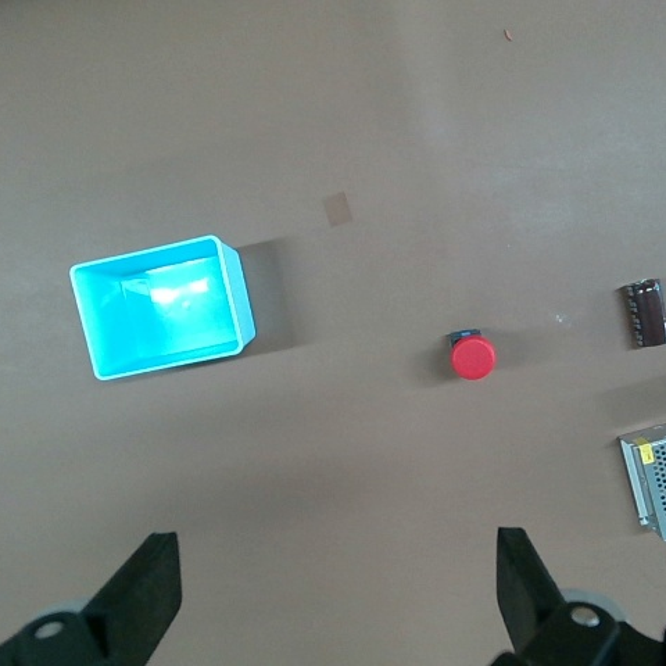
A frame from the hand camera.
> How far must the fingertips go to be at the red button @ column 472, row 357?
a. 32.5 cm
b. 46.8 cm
a.
